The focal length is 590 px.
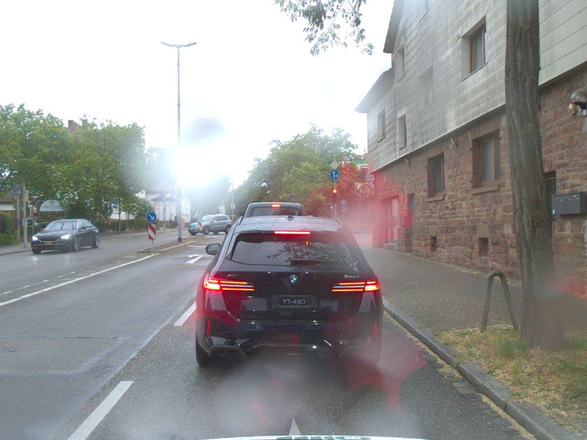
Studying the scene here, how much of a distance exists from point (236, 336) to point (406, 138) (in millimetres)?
17350

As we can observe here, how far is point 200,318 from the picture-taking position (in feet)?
17.2

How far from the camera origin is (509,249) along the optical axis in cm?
1290

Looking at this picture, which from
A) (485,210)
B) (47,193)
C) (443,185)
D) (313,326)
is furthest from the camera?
(47,193)

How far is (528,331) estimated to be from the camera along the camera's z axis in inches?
232

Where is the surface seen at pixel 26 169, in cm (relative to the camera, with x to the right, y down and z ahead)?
(-2448, -438, 5438)

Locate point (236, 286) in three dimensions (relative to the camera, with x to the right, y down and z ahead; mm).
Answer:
(-514, 565, 5310)

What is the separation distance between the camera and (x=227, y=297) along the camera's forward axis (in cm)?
531

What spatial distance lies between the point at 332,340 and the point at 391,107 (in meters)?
18.5

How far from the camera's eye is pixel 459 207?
16256 mm

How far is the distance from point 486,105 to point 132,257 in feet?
42.7

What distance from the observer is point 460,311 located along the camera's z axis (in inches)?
349

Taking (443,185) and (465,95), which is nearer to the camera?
(465,95)

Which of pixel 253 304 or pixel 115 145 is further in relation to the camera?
pixel 115 145

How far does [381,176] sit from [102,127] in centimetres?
3741

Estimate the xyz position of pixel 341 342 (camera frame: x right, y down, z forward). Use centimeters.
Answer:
(42, 103, 525)

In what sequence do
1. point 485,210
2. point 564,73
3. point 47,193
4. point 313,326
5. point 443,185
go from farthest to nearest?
point 47,193 > point 443,185 > point 485,210 > point 564,73 > point 313,326

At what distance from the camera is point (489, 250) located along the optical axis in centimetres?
1452

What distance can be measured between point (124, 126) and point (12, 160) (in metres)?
13.9

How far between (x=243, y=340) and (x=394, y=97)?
721 inches

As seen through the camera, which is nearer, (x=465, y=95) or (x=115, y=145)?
(x=465, y=95)

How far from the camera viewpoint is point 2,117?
180 feet

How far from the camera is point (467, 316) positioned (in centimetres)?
845
